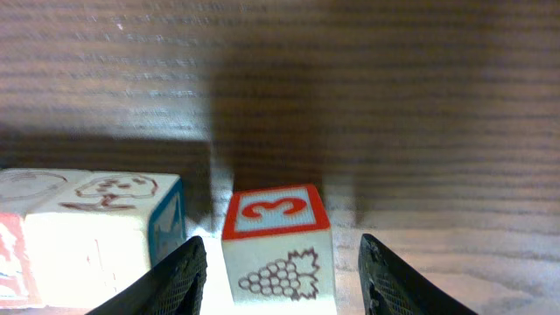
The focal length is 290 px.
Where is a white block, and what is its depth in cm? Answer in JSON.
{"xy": [276, 237], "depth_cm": 7.7}
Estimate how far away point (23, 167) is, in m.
0.097
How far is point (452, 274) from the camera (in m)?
0.115
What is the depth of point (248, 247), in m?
0.077
